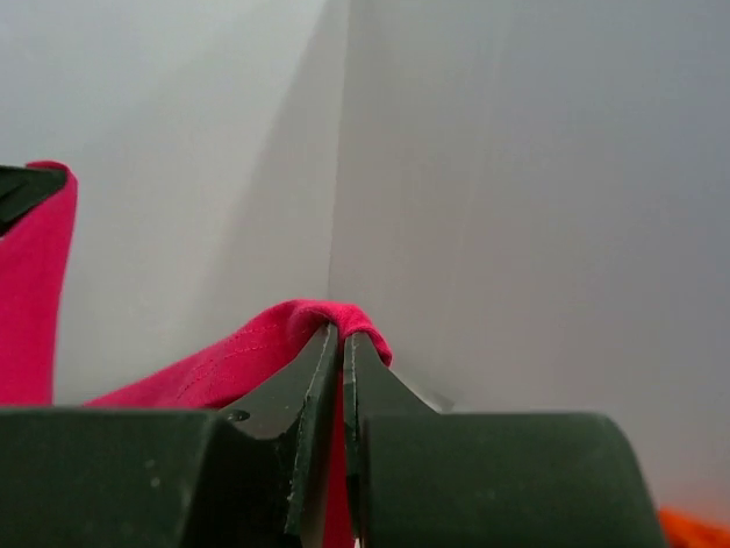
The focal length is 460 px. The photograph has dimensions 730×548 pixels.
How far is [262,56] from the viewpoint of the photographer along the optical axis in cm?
92.2

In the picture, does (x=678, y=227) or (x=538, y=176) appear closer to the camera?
(x=678, y=227)

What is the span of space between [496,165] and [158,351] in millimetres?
818

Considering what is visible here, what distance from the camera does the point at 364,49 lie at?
1019mm

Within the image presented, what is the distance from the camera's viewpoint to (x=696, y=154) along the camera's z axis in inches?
24.71

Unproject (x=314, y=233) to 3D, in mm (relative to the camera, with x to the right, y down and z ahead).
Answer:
(-133, -106, 1197)

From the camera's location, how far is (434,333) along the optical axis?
3.498ft

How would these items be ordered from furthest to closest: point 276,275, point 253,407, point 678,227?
point 276,275 → point 678,227 → point 253,407

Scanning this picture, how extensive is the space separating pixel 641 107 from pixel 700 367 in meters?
0.40

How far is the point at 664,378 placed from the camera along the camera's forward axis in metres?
0.72

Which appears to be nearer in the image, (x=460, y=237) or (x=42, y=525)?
(x=42, y=525)

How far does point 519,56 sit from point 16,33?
30.56 inches

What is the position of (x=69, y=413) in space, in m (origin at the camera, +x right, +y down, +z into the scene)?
(-0.022, 0.010, 0.034)

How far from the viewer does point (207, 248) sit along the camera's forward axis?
39.41 inches

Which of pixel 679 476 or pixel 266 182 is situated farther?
pixel 266 182

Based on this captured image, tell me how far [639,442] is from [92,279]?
103.4 centimetres

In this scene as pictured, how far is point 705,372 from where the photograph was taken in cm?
68.2

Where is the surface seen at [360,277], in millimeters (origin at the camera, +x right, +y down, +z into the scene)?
(-11, 9, 1201)

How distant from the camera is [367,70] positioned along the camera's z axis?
1.02m

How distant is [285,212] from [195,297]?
289 millimetres

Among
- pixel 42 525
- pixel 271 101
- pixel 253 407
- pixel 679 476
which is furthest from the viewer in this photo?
pixel 271 101

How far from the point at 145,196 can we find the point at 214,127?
19.1 centimetres

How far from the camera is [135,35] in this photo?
757 millimetres
